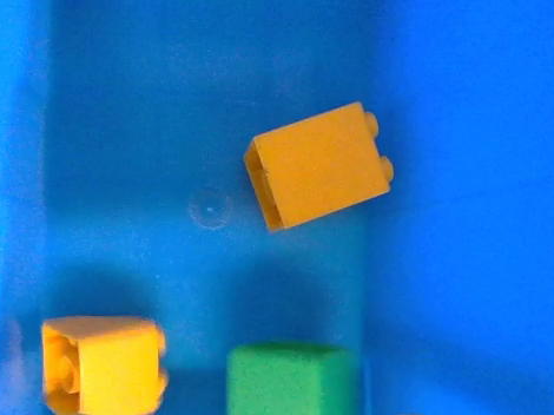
- Toward the smaller orange-yellow brick at pixel x=315, y=166 in the image: is the small green brick at pixel x=291, y=390 moved up or down?
- up
- Is a finger opening of 0.07 m too small for the smaller orange-yellow brick at pixel x=315, y=166? True or false?
- false
